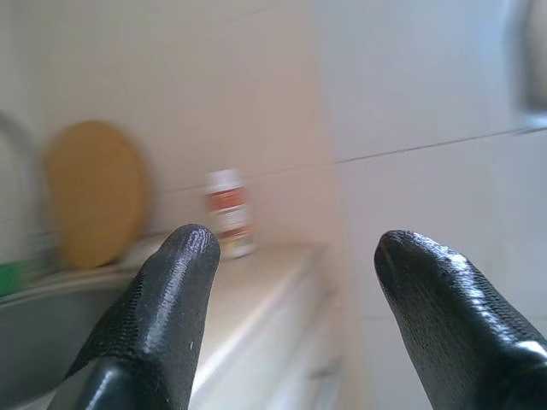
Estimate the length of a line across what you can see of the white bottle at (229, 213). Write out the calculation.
True size ≈ 6.2 cm
Edge pixels: (212, 217), (247, 210)
Apparent size = sqrt((247 - 212)^2 + (217 - 210)^2) = 36 px
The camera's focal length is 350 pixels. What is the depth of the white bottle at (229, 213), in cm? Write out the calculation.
Distance = focal length * true size / apparent size = 350 * 6.2 / 36 = 60.3 cm
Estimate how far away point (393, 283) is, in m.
0.090
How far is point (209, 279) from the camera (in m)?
0.093
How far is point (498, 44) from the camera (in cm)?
40.8
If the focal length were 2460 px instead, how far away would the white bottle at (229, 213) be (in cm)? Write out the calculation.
Distance = focal length * true size / apparent size = 2460 * 6.2 / 36 = 423.7 cm
